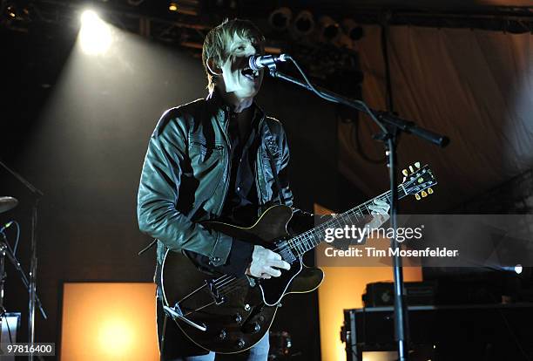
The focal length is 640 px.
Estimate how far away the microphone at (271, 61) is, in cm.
258.2
